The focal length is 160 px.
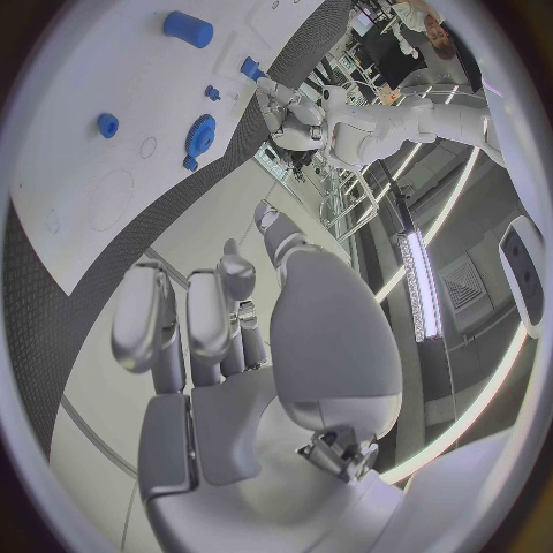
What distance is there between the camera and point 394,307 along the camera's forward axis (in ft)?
6.51

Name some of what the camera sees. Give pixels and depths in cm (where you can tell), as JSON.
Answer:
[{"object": "gear", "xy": [202, 135], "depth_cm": 18.9}, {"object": "board", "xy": [104, 69]}]

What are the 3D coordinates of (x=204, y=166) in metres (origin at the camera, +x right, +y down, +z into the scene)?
(-0.158, -0.206, 0.311)

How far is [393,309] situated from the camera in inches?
78.43

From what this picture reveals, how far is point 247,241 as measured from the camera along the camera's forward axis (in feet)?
4.44

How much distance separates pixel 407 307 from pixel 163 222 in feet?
8.94

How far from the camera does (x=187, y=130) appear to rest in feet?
0.55

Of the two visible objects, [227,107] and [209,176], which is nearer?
[227,107]

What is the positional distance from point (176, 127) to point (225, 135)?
178mm

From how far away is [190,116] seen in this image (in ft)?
0.50

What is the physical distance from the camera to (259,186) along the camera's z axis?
51.15 inches

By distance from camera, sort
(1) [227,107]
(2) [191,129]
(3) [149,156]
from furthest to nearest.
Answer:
(1) [227,107]
(2) [191,129]
(3) [149,156]

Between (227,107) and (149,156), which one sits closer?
(149,156)

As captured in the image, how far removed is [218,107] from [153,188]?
0.15 meters

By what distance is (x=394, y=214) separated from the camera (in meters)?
2.35

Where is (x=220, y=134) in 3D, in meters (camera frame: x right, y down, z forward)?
(-0.108, -0.240, 0.266)

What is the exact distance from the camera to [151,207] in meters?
0.21

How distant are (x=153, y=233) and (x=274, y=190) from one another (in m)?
1.24
